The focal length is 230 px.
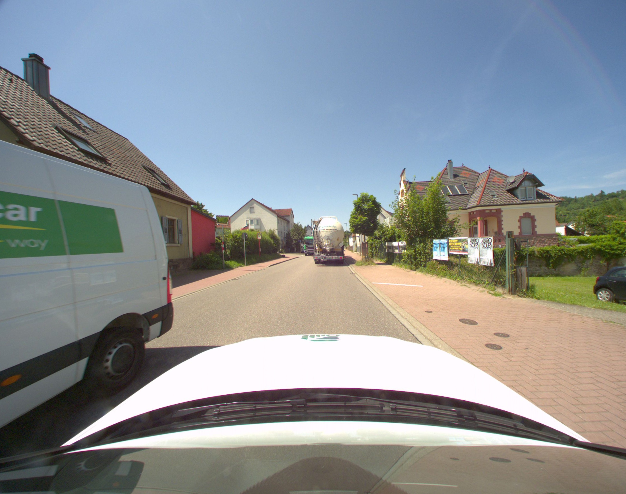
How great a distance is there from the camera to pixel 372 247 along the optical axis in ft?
74.6

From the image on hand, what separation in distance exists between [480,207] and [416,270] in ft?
72.7

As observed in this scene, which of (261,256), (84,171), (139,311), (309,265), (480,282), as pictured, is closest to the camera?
(84,171)

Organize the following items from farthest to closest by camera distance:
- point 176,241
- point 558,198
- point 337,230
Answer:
point 558,198
point 337,230
point 176,241

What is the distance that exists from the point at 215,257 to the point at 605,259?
3426 cm

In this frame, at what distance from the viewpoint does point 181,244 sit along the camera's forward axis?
3.77m

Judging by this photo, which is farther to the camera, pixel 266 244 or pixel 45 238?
pixel 266 244

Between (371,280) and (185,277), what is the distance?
781cm

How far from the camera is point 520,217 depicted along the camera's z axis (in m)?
27.7

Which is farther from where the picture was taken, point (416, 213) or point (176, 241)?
point (416, 213)

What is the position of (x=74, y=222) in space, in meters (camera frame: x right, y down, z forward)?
(-2.32, -0.21, 2.24)

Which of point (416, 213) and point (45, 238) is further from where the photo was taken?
point (416, 213)

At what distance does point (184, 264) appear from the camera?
12.5ft

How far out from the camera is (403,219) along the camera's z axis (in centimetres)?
1276

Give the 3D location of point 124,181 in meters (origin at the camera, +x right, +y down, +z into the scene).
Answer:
(-2.48, -0.81, 3.01)

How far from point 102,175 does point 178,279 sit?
1.67 meters

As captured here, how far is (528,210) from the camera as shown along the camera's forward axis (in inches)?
1091

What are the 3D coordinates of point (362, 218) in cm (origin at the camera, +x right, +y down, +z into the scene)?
(311, -183, 1607)

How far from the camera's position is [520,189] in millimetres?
27642

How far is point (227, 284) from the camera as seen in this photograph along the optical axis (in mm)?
10644

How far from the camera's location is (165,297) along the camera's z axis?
3338mm

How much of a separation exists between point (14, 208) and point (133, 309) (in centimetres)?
141

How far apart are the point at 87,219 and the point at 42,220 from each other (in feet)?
1.32
